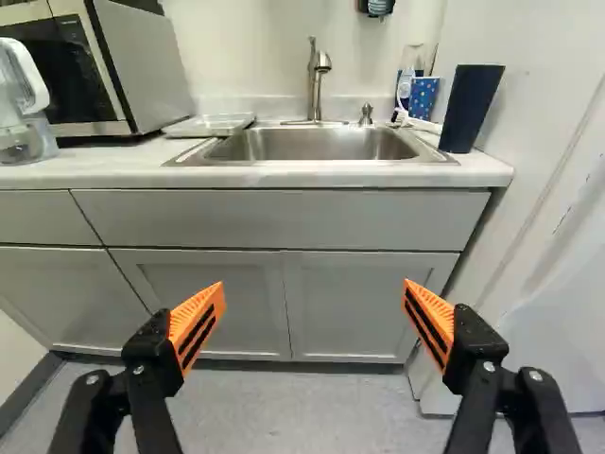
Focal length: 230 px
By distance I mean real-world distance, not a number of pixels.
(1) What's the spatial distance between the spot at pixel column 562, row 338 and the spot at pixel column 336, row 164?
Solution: 0.530 m.
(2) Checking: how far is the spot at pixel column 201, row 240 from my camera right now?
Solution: 0.554 m.
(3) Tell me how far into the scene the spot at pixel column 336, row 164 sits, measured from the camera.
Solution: 0.477 m.
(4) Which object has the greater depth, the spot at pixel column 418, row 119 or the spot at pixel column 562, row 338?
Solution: The spot at pixel column 418, row 119.
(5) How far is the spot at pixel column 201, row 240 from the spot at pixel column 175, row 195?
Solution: 0.124 m.
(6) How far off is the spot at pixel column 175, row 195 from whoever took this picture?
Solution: 0.483 m.
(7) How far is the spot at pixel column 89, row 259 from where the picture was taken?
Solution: 0.602 m.
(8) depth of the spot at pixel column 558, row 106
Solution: 0.350 m.
